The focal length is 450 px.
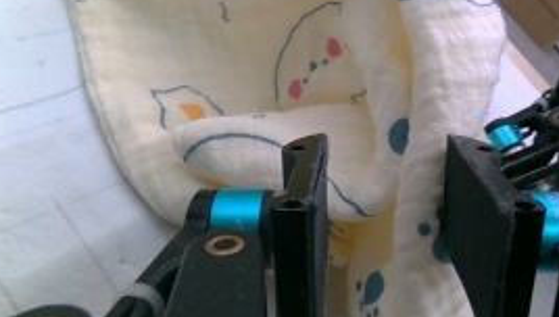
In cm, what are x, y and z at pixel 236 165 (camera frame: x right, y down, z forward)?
(-1.1, 0.2, 12.3)

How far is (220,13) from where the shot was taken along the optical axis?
0.563ft

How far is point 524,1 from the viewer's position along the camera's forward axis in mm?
2474

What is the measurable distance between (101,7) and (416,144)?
12.7 centimetres

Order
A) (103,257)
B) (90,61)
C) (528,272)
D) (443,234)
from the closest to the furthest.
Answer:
(528,272), (443,234), (103,257), (90,61)

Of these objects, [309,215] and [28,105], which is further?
[28,105]

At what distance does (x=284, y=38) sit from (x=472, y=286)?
0.12 meters

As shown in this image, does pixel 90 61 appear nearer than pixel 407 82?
No

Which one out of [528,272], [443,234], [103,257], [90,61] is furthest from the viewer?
[90,61]

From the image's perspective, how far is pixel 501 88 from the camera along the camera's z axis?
1.085 feet

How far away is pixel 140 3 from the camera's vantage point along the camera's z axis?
0.17m

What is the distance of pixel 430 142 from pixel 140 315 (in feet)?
0.22

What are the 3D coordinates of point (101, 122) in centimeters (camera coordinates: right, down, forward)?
(-5.5, -1.2, 15.2)

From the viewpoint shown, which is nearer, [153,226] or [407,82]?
[407,82]

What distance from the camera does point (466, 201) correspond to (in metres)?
0.08

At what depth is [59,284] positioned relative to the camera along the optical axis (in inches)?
4.77

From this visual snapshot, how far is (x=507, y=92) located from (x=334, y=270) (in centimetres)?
24.8

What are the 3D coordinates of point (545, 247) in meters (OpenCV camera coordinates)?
(0.044, 0.015, 0.070)

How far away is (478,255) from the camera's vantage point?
0.250ft

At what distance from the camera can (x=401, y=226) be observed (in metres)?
0.10

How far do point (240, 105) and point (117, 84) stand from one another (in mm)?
42

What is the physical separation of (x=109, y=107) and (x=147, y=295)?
99 millimetres

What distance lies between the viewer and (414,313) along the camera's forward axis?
96 millimetres
